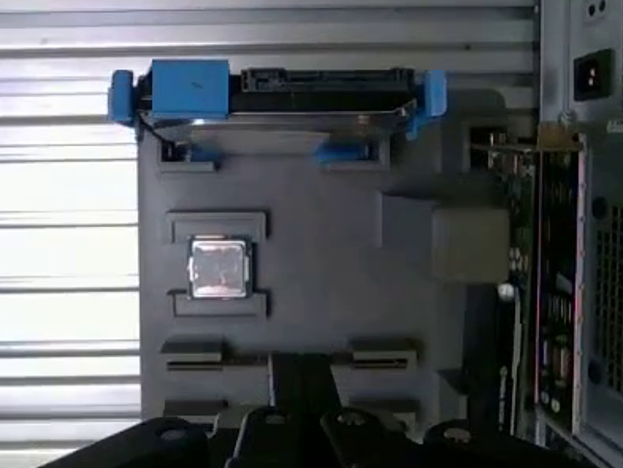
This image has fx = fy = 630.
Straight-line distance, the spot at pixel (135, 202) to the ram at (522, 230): 213 mm.
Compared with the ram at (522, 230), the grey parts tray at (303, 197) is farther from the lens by 58 mm.
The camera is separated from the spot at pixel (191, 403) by 369 mm.
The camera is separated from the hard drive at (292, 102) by 217 mm.
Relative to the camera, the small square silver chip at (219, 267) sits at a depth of 355 mm.
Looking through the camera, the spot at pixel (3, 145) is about 355 mm away.
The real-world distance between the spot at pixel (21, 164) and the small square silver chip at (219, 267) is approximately 134 mm.
